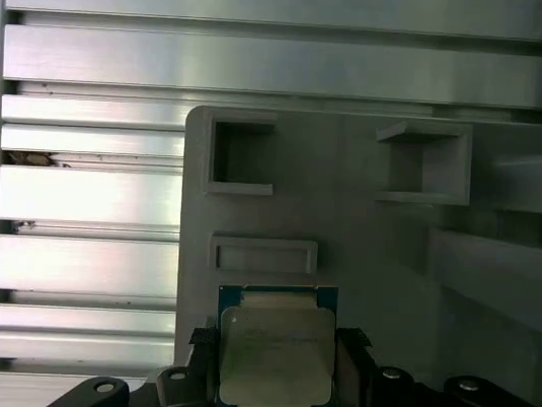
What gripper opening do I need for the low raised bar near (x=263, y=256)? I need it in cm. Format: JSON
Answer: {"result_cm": 1.8}
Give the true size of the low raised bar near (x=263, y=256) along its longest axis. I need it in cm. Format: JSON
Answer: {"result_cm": 5.7}
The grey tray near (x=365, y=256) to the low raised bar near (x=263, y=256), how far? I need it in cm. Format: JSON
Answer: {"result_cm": 5.9}
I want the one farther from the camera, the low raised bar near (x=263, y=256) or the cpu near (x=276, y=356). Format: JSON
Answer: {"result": "low raised bar"}
